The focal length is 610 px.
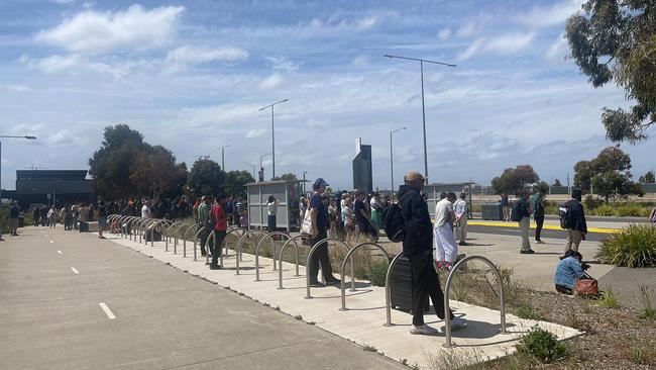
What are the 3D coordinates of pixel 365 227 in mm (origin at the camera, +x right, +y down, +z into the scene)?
(1143, 1296, 18422)

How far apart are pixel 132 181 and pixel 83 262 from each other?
3781 cm

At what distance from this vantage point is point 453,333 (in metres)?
7.16

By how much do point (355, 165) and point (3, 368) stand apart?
19.7m

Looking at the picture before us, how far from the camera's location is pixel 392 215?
7363 millimetres

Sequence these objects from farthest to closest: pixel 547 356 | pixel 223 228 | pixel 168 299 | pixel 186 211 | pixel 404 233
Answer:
1. pixel 186 211
2. pixel 223 228
3. pixel 168 299
4. pixel 404 233
5. pixel 547 356

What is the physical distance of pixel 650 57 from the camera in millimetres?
7504

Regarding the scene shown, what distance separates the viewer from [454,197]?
671 inches

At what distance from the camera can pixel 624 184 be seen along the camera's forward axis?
3797 cm

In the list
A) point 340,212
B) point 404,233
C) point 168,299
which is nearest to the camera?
point 404,233

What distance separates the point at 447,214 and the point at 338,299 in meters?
2.44

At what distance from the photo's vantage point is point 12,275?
14.6m

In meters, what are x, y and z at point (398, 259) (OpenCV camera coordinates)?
(0.86, 0.91, 7.50)

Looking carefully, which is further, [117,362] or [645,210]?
[645,210]

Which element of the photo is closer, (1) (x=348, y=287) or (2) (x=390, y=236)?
(2) (x=390, y=236)

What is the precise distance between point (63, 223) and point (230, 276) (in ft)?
116

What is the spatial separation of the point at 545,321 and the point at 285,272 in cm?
680

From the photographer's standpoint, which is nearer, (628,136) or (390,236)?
(390,236)

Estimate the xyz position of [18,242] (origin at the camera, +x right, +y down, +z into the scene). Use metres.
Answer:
(-13.57, 2.50, 26.75)

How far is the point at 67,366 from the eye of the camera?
21.3ft

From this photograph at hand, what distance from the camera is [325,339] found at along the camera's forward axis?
732 centimetres

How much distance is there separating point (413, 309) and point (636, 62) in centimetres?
417

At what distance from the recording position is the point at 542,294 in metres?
9.41
